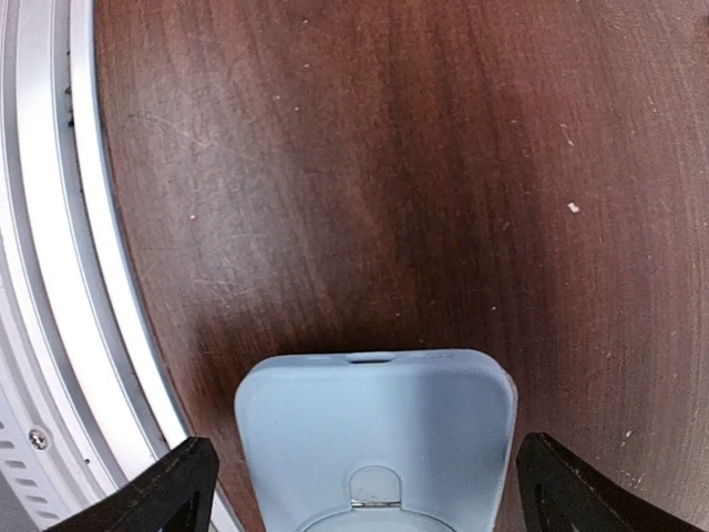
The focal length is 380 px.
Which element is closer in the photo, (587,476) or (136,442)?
(587,476)

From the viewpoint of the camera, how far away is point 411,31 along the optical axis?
10.7 centimetres

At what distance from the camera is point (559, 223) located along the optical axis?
0.121 m

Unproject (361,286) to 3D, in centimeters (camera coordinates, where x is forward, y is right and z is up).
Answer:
(11.7, 0.1, -0.7)

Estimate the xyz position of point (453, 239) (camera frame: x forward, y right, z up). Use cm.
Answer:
(11.8, 3.0, 0.8)

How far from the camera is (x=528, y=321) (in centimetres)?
12.5

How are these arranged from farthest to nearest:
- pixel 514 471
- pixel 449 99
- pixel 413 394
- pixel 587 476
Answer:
pixel 514 471 > pixel 449 99 > pixel 413 394 > pixel 587 476

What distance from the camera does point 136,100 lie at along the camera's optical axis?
0.331ft

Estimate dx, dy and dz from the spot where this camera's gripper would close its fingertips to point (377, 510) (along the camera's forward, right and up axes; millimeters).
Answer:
(1, 3, -17)

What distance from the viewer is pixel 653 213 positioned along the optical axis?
12.6 cm

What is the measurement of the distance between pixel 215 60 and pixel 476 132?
0.088 meters

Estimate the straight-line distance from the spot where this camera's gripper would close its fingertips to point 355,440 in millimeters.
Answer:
9

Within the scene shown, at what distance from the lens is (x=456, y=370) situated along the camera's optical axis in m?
0.088

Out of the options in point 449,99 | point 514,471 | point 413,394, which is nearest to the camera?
point 413,394

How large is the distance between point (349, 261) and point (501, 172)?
5.8 cm

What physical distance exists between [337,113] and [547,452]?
0.372 feet

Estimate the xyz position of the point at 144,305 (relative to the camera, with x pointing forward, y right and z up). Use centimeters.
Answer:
(11.1, -7.2, -1.4)

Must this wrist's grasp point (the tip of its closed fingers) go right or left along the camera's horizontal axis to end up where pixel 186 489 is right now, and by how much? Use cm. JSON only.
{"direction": "left", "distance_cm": 4.9}

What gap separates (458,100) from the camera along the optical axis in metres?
0.112

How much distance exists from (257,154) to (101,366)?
0.308 feet

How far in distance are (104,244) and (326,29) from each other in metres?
0.101

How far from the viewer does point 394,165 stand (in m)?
0.113

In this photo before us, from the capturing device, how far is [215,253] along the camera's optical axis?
111mm

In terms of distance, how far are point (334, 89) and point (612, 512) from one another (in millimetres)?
131

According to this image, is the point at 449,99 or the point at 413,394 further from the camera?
the point at 449,99

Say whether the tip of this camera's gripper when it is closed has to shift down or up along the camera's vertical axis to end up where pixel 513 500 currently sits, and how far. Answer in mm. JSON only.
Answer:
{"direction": "down", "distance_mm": 53}
